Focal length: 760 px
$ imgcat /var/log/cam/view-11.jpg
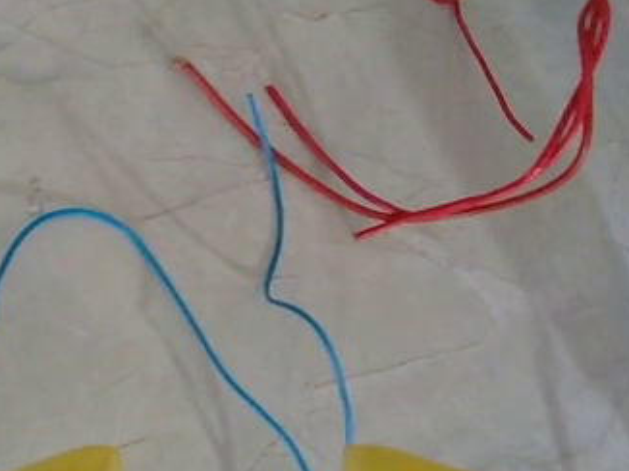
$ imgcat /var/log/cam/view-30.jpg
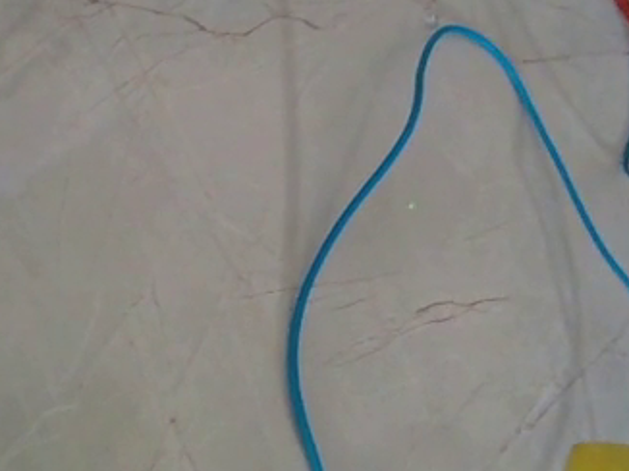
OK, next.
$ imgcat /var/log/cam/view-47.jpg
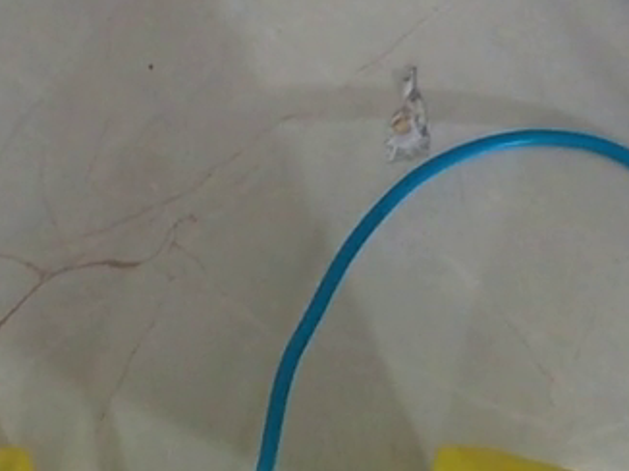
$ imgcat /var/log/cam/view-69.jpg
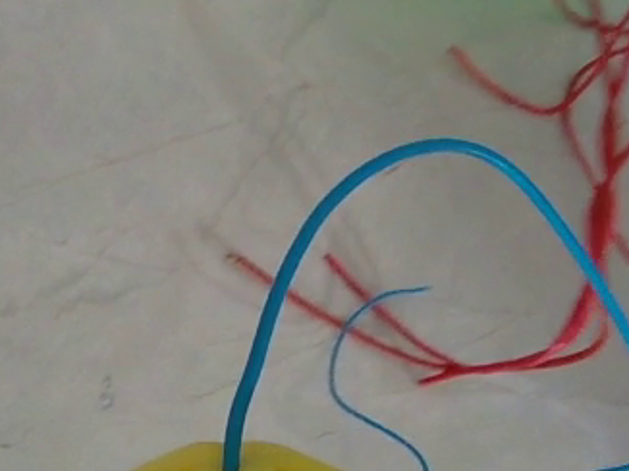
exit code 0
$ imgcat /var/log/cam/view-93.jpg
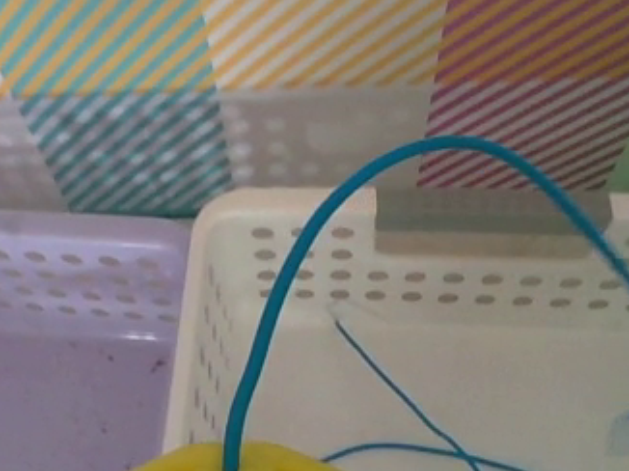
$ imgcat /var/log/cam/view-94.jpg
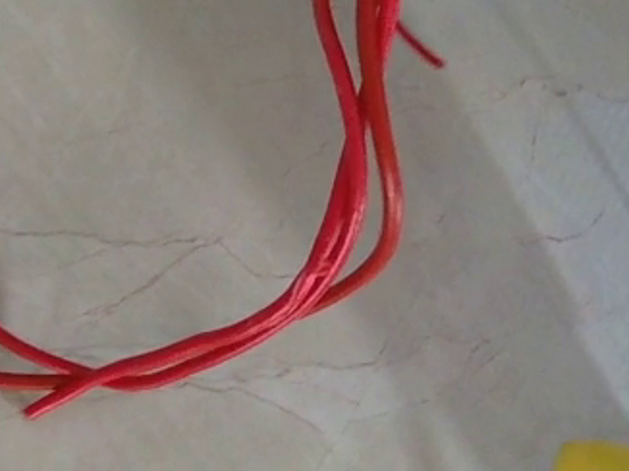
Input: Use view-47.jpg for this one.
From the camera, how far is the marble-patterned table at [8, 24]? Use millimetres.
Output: approx. 89 millimeters
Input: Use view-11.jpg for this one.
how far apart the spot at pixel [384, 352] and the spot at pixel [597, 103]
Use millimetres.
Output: approx. 274 millimeters
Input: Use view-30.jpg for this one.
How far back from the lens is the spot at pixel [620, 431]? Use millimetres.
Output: approx. 216 millimeters
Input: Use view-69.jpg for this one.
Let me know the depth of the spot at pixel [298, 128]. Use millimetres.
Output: approx. 334 millimeters
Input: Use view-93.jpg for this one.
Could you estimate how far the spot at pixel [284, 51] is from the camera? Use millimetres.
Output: approx. 289 millimeters
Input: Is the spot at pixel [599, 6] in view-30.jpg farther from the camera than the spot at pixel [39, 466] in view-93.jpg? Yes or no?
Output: no
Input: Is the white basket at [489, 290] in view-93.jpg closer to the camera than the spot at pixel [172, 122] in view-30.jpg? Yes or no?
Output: no
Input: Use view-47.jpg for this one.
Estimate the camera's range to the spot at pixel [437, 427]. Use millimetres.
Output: approx. 97 millimeters
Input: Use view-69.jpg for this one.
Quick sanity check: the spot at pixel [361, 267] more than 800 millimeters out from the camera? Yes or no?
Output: no
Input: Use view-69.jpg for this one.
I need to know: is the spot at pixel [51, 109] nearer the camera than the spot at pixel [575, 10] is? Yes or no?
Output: yes
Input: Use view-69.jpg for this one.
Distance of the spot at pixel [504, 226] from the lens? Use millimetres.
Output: approx. 361 millimeters
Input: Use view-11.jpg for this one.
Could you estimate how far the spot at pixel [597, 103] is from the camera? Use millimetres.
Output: approx. 480 millimeters
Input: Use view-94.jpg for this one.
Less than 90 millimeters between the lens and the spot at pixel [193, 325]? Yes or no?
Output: no
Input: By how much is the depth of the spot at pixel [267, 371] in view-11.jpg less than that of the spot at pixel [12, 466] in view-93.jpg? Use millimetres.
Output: 62 millimeters
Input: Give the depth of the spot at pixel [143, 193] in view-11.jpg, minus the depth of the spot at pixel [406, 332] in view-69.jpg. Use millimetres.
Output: -99 millimeters
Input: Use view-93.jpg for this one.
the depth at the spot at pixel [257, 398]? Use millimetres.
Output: approx. 319 millimeters
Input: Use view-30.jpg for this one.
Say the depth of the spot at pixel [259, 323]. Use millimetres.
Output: approx. 144 millimeters
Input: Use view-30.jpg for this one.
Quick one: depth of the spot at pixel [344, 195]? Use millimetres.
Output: approx. 161 millimeters
